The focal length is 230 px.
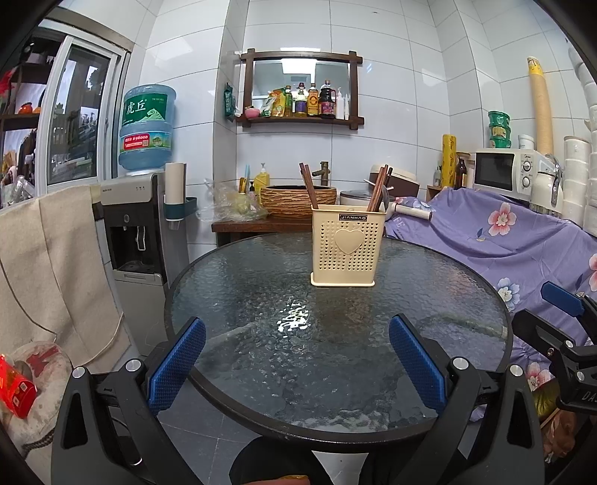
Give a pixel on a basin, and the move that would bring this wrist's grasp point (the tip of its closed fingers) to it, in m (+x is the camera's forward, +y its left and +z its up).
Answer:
(295, 200), offset (0.865, 0.013, 0.259)

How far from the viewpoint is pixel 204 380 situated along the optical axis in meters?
0.223

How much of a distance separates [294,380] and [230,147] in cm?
127.5

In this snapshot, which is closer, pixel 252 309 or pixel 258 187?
pixel 252 309

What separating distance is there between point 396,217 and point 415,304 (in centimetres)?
72.5

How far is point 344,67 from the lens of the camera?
44.34 inches

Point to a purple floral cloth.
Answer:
(504, 239)

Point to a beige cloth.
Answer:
(56, 269)

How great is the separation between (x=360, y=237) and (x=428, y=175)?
1320 mm

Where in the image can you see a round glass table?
(261, 373)

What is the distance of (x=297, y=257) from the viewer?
614mm

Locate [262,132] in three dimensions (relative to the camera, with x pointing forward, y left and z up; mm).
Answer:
(1280, 221, 736)

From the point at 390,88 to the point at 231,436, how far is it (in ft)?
6.924

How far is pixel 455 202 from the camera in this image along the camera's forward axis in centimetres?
103.0

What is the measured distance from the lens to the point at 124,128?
652 mm

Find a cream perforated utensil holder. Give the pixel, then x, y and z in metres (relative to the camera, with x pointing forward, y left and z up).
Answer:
(348, 244), at (0.428, -0.095, 0.011)

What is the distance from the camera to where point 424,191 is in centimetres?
139.3

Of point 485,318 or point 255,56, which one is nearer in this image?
point 485,318

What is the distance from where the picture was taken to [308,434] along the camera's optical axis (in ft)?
0.540

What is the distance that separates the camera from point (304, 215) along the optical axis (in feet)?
3.389

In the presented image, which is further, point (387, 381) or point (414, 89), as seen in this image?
point (414, 89)

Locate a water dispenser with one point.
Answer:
(134, 239)

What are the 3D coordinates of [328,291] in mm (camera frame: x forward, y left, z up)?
(443, -59, -81)
